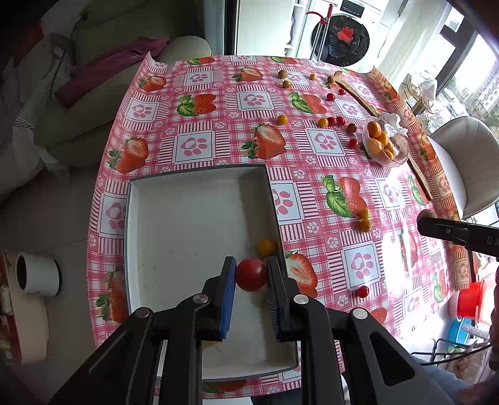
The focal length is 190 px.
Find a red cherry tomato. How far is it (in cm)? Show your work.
Location: (250, 272)
Endpoints: (251, 258), (251, 292)
Size in the image = 292 - 258 = 34 px
Physical size ≈ 2.2 cm
Distance from the camera = focal length * physical size / size in the image = 190 * 2.2 / 34 = 12.3 cm
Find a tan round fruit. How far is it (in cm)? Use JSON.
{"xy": [281, 120], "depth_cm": 34.0}
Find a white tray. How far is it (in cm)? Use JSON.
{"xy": [187, 220], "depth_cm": 26.9}
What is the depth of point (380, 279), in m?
0.264
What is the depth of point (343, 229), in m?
0.289
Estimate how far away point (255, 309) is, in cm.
23.6
